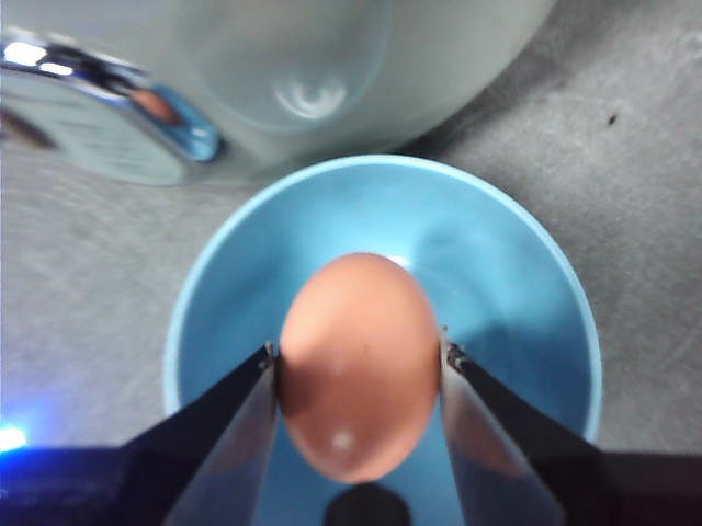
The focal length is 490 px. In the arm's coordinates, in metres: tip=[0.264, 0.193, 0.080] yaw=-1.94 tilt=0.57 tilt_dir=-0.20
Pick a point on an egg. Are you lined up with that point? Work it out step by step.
Egg: pixel (358, 367)
Spot straight below the gripper: (363, 380)
Error right in the picture ≈ 0.000 m
Error up in the picture ≈ 0.003 m
Picture right, in the arm's axes = (cos(yaw), sin(yaw)) = (cos(-1.94), sin(-1.94)) = (-0.361, -0.933)
Picture up, in the arm's axes = (-sin(yaw), cos(yaw)) = (0.933, -0.361)
Move = error right * picture right + error up * picture up = 0.000 * (-0.361, -0.933) + 0.003 * (0.933, -0.361) = (0.003, -0.001) m
Goal = tip + move = (0.264, 0.193) + (0.003, -0.001) = (0.267, 0.192) m
Distance to move = sqrt(0.003^2 + (-0.001)^2) = 0.003 m
Lined up (within 0.02 m)? 0.003 < 0.02, so yes
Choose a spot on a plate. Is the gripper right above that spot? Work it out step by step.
Plate: pixel (517, 285)
Spot straight below the gripper: (363, 380)
Error right in the picture ≈ 0.046 m
Error up in the picture ≈ 0.028 m
Picture right, in the arm's axes = (cos(yaw), sin(yaw)) = (cos(-1.94), sin(-1.94)) = (-0.361, -0.933)
Picture up, in the arm's axes = (-sin(yaw), cos(yaw)) = (0.933, -0.361)
Move = error right * picture right + error up * picture up = 0.046 * (-0.361, -0.933) + 0.028 * (0.933, -0.361) = (0.010, -0.053) m
Goal = tip + move = (0.264, 0.193) + (0.010, -0.053) = (0.274, 0.140) m
Distance to move = sqrt(0.010^2 + (-0.053)^2) = 0.054 m
Lined up (within 0.02 m)? 0.054 >= 0.02, so no
